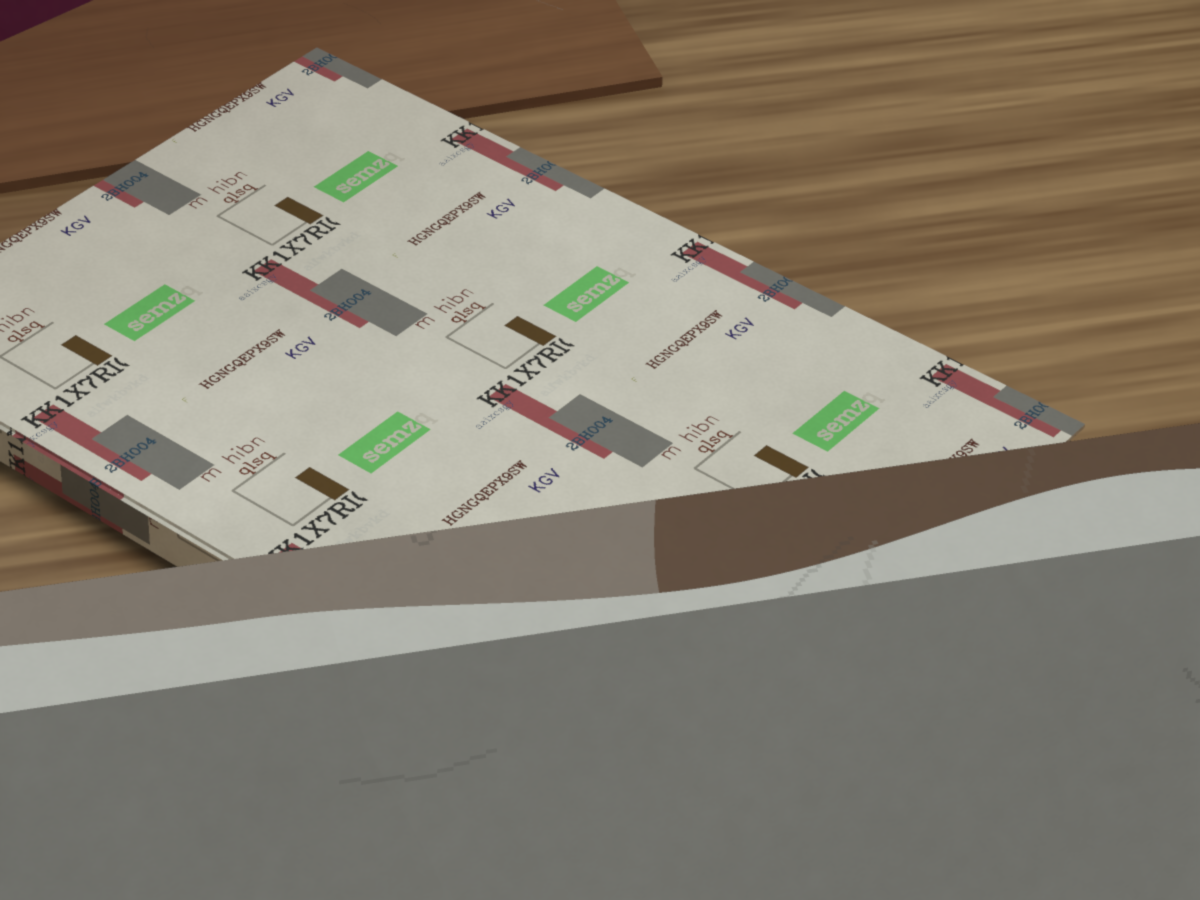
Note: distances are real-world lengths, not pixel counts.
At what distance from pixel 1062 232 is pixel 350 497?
0.640 ft

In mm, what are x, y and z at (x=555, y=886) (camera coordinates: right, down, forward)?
(-5, 53, 434)

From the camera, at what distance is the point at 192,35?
0.86 meters

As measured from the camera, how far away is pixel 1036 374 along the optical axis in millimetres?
772

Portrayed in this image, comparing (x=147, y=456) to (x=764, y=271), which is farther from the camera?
(x=764, y=271)

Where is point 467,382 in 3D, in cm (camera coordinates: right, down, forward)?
(-2.8, -1.4, 74.2)

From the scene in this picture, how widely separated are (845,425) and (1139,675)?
0.30m

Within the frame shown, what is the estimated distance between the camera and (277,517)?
707mm

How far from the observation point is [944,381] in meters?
0.75

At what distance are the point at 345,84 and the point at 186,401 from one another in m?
0.12

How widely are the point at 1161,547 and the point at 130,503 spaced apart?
12.98 inches

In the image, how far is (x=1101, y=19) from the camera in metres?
0.88

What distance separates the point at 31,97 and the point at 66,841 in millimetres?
452

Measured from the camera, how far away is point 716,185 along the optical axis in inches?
32.37

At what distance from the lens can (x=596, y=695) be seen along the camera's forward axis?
0.41 metres

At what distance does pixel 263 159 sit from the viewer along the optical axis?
2.629 feet

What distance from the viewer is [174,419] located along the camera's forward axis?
0.73 m

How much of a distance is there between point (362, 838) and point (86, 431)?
1.047 ft

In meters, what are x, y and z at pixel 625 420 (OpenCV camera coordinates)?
(0.005, -0.006, 0.734)

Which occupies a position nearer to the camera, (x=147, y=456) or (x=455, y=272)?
(x=147, y=456)
